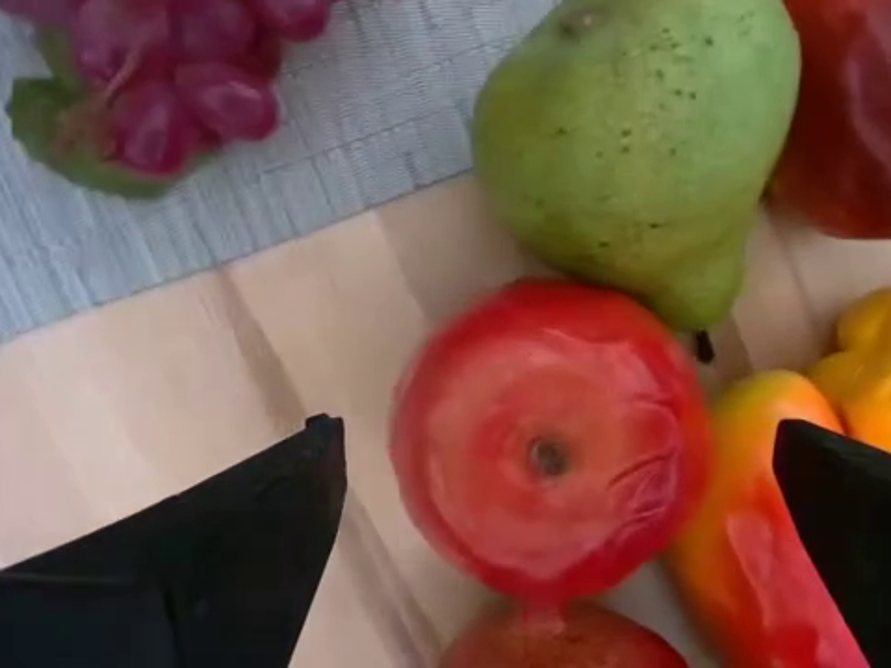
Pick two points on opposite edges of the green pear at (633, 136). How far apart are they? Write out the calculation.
Actual size ≈ 6.8 cm
Edges: (480, 91), (769, 177)
Size in pixels = √((769 − 480)² + (177 − 91)²) = 302 px
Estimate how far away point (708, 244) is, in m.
0.139
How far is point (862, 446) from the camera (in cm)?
9.1
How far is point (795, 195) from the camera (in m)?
0.172
